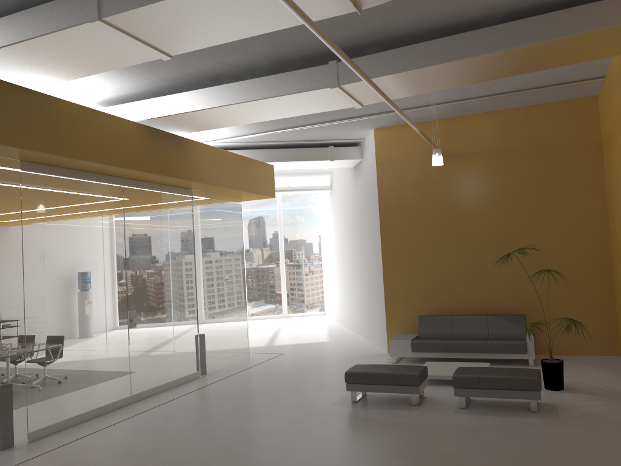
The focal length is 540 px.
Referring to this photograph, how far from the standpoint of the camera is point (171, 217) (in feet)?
29.3

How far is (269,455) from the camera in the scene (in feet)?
17.6

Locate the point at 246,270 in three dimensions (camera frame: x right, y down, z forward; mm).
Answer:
(-2193, 1278, 18435)

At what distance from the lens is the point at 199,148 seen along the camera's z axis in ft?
29.3

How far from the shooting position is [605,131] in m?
8.77

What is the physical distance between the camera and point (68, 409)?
6.74m

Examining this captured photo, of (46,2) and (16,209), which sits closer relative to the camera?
(46,2)

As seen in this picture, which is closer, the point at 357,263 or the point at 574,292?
the point at 574,292

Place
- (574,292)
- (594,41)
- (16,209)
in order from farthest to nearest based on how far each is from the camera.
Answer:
(574,292)
(16,209)
(594,41)

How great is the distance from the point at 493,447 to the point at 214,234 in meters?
6.36

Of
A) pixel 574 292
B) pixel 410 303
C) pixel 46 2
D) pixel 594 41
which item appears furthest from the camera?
pixel 410 303

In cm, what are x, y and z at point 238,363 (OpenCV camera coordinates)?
(-139, 253, 1042)

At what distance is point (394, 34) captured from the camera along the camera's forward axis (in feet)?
20.7

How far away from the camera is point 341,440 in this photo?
224 inches

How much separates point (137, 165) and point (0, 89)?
2118 millimetres

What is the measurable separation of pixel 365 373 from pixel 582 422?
2545mm

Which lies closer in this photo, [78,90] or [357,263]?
[78,90]

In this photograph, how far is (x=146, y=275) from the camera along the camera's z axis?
8.26 metres

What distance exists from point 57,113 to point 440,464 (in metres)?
5.60

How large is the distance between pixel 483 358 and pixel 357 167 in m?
5.22

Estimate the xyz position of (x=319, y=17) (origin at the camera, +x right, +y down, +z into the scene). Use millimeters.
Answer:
(85, -1958, 4884)

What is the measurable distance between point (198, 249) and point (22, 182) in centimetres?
360

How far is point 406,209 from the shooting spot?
10.6 metres
